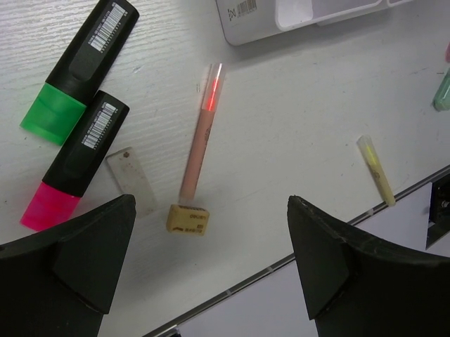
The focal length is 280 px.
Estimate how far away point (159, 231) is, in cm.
23.8
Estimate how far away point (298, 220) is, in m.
0.13
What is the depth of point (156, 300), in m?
0.25
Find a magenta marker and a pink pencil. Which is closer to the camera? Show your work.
Magenta marker: at (67, 178), depth ≈ 18.3 cm
Pink pencil: at (218, 73), depth ≈ 22.2 cm
Compare the depths: 18.3 < 22.2
Answer: magenta marker
